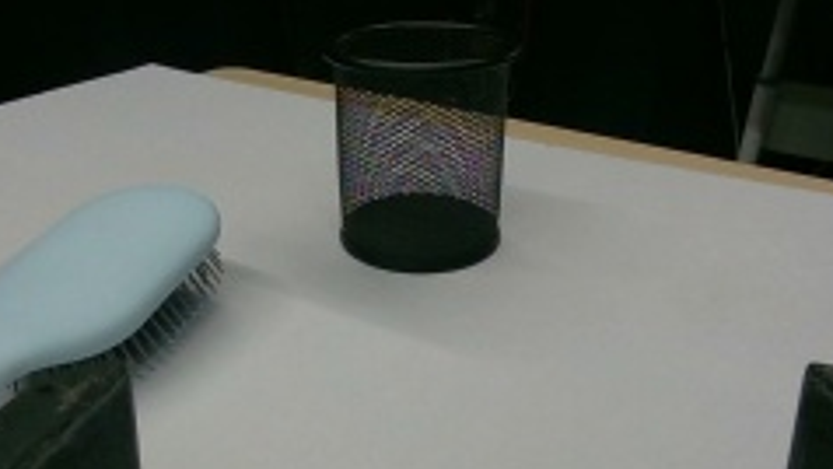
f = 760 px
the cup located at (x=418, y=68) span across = 0.076 m.
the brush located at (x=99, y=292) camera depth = 0.278 m.
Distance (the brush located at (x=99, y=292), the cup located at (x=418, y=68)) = 0.153 m.
